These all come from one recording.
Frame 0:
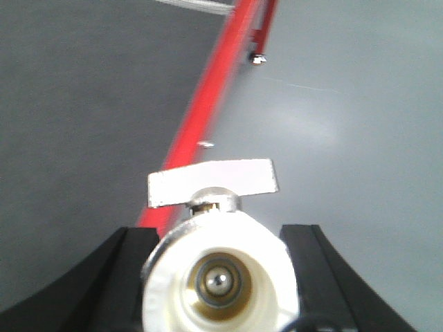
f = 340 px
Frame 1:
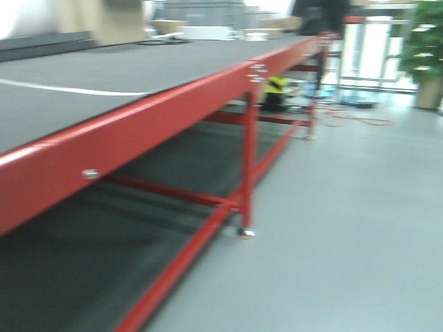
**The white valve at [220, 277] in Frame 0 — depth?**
Its depth is about 0.3 ft.

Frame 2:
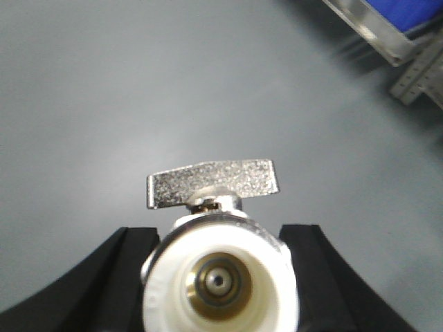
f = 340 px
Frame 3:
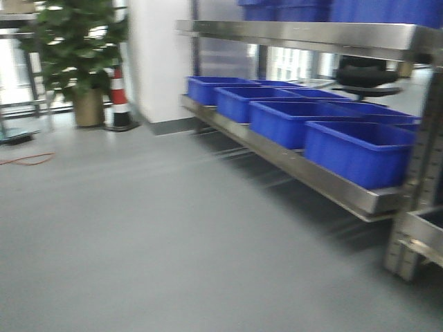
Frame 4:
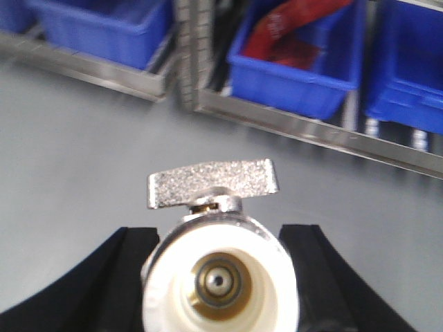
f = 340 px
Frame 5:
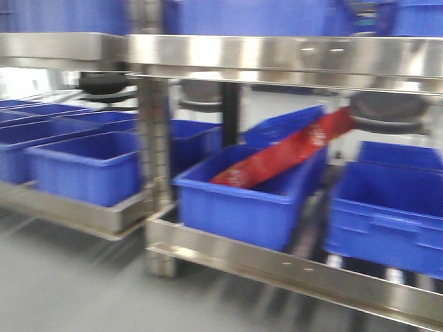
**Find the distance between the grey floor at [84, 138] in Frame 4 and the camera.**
Estimated at 4.2 ft.

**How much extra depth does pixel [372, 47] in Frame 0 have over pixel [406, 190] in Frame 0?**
By about 0.8 ft.

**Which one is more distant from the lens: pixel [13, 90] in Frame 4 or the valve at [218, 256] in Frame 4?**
Looks like pixel [13, 90] in Frame 4.

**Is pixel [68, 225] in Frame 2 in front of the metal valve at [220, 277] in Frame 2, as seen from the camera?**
no

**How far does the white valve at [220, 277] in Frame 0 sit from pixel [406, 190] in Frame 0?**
Around 5.0 ft.

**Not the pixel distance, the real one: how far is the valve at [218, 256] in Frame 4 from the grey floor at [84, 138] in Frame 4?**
Somewhere around 4.2 ft.

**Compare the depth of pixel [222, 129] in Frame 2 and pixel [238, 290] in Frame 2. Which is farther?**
That would be pixel [222, 129] in Frame 2.

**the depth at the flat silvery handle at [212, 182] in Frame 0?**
I'd say 0.4 ft.

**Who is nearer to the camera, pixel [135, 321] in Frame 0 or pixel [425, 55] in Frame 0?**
Pixel [135, 321] in Frame 0, it seems.

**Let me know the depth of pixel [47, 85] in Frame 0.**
Estimated at 1.9 ft.

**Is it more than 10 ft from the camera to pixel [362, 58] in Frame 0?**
no

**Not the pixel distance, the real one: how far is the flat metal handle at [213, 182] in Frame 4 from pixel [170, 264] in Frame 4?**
Roughly 0.1 ft.

